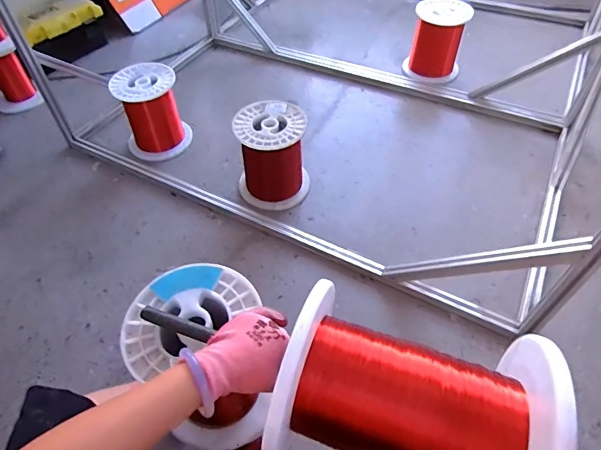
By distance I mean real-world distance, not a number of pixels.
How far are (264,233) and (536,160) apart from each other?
34.53 inches

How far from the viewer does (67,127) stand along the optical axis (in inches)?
53.13

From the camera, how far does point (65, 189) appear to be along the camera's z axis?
49.13 inches

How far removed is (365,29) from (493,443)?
5.928ft

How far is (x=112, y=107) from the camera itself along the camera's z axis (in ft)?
4.58

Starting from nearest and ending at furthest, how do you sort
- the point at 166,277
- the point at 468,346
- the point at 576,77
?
1. the point at 166,277
2. the point at 468,346
3. the point at 576,77

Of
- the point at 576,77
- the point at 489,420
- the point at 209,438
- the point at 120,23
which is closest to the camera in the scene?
the point at 489,420

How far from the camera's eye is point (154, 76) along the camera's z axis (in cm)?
123.2

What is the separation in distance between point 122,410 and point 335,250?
0.81m

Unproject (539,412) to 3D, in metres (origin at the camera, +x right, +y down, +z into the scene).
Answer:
(0.207, 0.162, 0.382)

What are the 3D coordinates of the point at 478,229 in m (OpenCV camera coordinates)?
(0.475, 0.008, 1.157)

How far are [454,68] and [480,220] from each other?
0.74 m

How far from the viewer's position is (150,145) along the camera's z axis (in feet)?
4.32

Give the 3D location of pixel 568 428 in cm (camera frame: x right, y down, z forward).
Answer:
(20.7, 15.7, 34.3)

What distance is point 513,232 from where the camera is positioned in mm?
1133

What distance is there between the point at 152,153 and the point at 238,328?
101.4cm

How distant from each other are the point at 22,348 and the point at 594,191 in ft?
5.21

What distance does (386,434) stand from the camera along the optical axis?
0.40m

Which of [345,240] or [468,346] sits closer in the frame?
[468,346]

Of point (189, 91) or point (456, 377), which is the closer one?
point (456, 377)

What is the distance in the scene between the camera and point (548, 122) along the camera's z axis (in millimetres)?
1353

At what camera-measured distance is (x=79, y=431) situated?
0.33 metres
